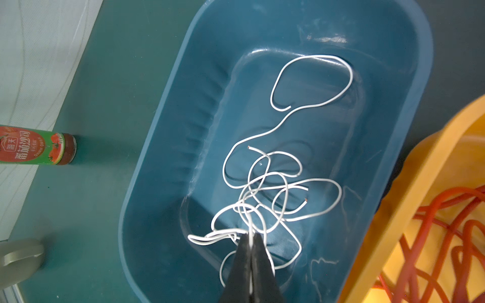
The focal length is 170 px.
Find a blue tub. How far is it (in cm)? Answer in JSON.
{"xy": [245, 37], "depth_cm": 17.7}
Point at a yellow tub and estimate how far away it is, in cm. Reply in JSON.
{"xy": [437, 163], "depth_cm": 8.0}
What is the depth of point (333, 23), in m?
0.13
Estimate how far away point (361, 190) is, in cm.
10.5
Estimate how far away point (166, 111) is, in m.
0.15
